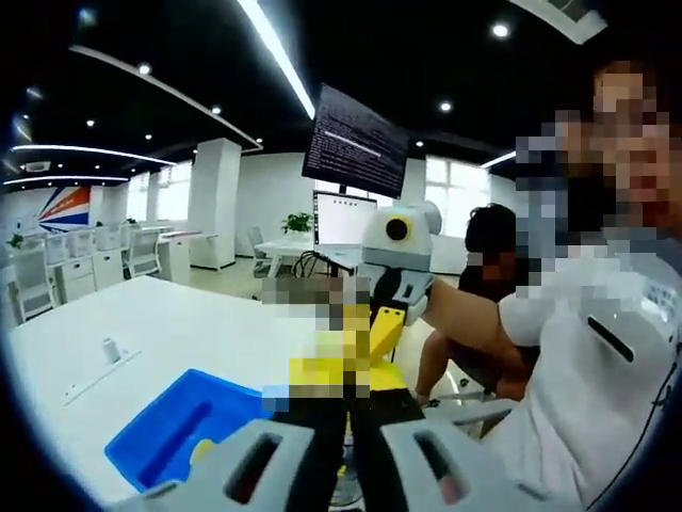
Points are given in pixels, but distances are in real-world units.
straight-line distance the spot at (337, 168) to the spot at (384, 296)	672 mm
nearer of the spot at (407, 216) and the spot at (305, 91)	The spot at (407, 216)
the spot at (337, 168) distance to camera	770 mm
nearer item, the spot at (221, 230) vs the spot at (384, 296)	The spot at (384, 296)
